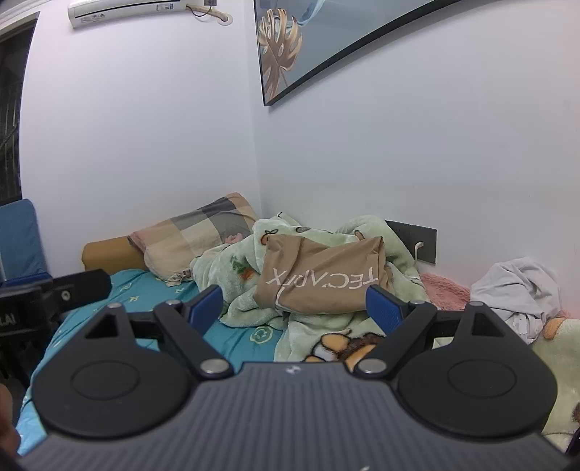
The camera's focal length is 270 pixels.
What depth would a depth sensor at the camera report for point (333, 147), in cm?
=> 87.3 centimetres
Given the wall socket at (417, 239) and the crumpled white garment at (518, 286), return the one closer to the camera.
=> the crumpled white garment
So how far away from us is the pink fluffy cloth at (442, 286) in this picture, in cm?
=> 50.8 centimetres
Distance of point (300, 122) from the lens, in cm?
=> 104.3 centimetres
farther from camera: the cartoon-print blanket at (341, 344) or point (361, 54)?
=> point (361, 54)
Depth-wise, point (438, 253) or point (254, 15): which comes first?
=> point (438, 253)
